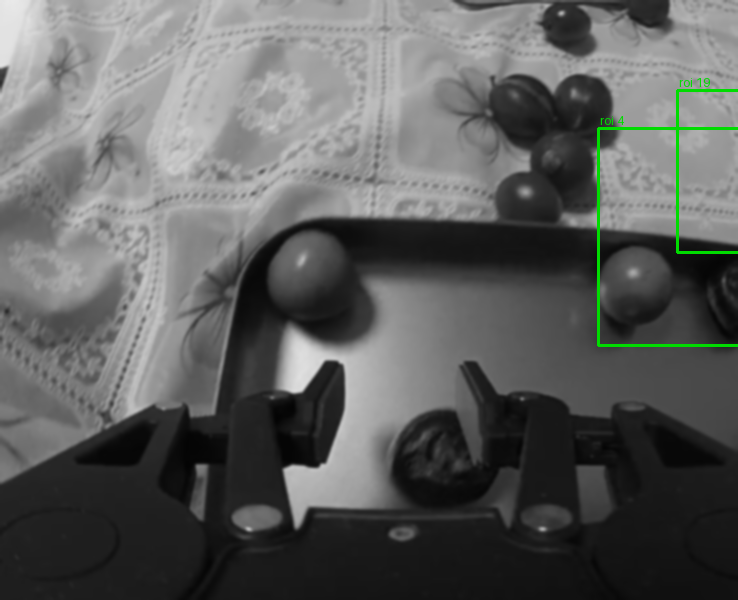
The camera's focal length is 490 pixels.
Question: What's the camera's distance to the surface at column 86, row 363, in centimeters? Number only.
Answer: 21.4

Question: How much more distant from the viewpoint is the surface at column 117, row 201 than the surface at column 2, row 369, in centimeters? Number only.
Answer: 11.0

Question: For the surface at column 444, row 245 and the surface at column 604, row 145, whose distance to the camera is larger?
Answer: surface at column 604, row 145

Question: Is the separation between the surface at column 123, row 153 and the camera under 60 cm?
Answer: Yes

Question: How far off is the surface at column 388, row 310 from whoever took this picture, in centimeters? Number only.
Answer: 23.1

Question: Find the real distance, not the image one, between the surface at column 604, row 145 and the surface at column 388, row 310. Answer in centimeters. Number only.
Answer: 17.0

